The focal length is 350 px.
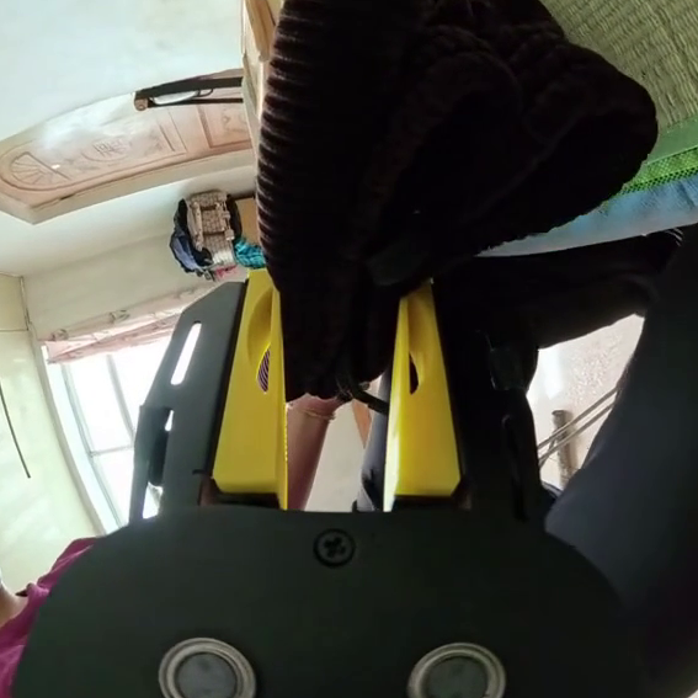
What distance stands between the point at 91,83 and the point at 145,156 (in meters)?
1.199

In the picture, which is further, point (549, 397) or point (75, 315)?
point (75, 315)

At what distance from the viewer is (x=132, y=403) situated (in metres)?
4.079

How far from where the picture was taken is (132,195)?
8.420 ft

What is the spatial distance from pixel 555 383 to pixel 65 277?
504.0cm

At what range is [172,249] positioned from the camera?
3.219m

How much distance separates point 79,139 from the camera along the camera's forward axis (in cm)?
163.4

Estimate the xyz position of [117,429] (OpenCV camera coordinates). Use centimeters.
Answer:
(-310.9, 120.8, 410.9)

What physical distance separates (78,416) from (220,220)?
3.437m

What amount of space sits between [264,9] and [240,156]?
198.9cm

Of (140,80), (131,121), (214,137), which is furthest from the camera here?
(214,137)

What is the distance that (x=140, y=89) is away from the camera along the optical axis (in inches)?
51.69

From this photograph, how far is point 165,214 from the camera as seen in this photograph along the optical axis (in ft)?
10.712

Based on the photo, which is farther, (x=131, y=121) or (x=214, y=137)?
(x=214, y=137)

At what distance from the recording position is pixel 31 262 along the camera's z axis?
3026 mm

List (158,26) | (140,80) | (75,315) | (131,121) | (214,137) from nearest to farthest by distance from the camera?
(158,26), (140,80), (131,121), (214,137), (75,315)

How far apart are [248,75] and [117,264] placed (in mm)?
3383

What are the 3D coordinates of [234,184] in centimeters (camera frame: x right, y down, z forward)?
(-114.7, -159.7, 304.8)

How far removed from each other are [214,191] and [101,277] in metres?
2.002

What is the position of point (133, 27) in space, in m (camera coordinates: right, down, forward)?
(-0.941, -1.318, 0.874)

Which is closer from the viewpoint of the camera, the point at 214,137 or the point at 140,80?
the point at 140,80

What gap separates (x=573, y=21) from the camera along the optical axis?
0.496 ft

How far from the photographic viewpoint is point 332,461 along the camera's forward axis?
4.611 meters
